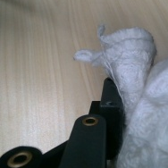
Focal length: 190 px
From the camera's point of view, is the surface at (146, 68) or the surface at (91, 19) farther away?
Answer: the surface at (91, 19)
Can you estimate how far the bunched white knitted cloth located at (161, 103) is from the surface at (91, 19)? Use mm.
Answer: 184 millimetres
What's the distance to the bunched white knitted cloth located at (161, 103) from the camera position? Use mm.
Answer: 64 millimetres
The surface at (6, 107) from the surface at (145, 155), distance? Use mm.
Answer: 145 millimetres
